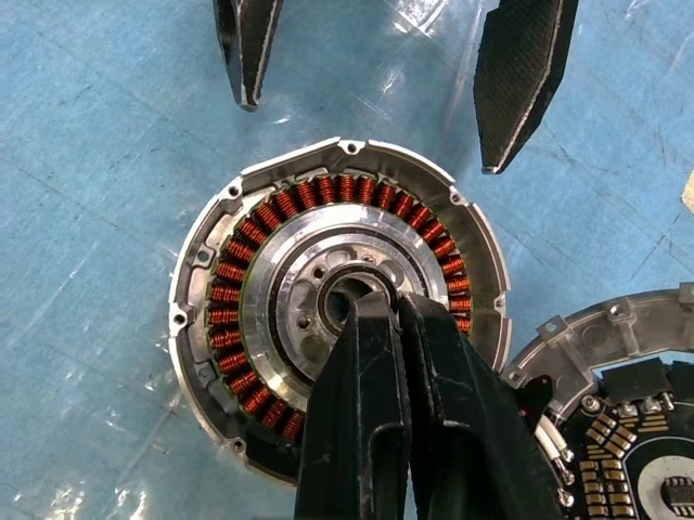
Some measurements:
(1) how much behind point 201,403 is point 620,107
(Unit: mm)
Solution: approximately 90 millimeters
(2) Given point 538,413 and point 61,33, return the one farther from the camera.
Solution: point 61,33
(3) From where the camera stands, is point 408,237 or point 691,453 closer?
Solution: point 691,453
(4) What's the distance between point 201,403 and point 538,413 (mm)?
Solution: approximately 83 millimeters
(5) Say the depth of point 414,218. (Unit: mm)
Solution: approximately 122 millimeters
(6) dist point 691,453 to point 61,33 (mm)?
Solution: approximately 202 millimeters
(7) Could you work out the distance between point 414,218 and point 408,237 (mm)?
Solution: approximately 6 millimeters
